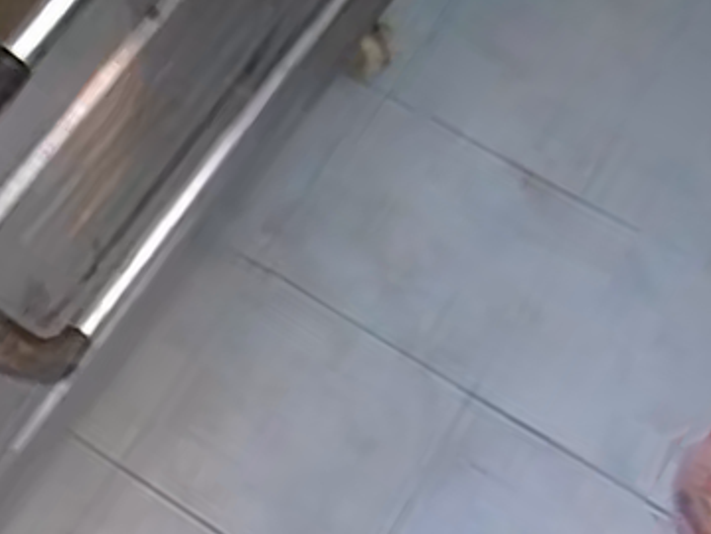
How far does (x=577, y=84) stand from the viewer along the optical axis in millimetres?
1730

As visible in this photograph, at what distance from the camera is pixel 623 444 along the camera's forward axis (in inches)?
63.81

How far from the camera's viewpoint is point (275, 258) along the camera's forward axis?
157.9cm

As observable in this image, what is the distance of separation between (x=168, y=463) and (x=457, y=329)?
395 millimetres

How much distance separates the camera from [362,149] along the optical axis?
5.409ft

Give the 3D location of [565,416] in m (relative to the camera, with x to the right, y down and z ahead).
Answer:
(0.246, 0.176, 1.614)

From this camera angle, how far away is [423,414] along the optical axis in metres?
1.549

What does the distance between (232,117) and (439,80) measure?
70.7cm

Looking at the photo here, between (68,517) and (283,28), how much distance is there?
0.641 meters

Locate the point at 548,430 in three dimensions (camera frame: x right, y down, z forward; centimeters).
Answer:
(22.2, 19.0, 159.0)

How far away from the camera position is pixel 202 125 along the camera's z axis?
1003 mm

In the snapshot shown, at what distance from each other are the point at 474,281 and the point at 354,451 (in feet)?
0.917

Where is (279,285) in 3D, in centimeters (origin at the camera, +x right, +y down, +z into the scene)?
(-9.5, 2.2, 157.2)

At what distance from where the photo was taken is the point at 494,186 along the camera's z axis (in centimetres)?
168.8

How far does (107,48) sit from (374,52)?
0.821 metres

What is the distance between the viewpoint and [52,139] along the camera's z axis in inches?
33.56

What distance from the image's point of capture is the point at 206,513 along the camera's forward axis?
4.763 ft
